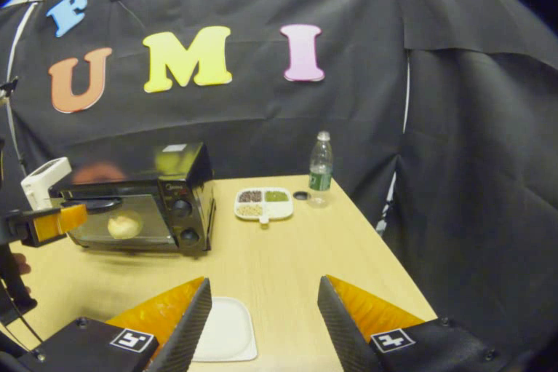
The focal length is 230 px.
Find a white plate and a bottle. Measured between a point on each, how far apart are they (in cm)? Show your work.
White plate: pixel (276, 209), depth ≈ 60.0 cm
Bottle: pixel (321, 156), depth ≈ 57.2 cm
Gap across the image ≈ 19.2 cm
Depth gap = 60.0 - 57.2 = 2.8 cm
Distance = √(gap across the image² + depth gap²) = √(19.2² + 2.8²) = 19.4 cm
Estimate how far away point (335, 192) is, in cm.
69.4
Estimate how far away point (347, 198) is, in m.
0.660
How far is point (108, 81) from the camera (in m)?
0.690
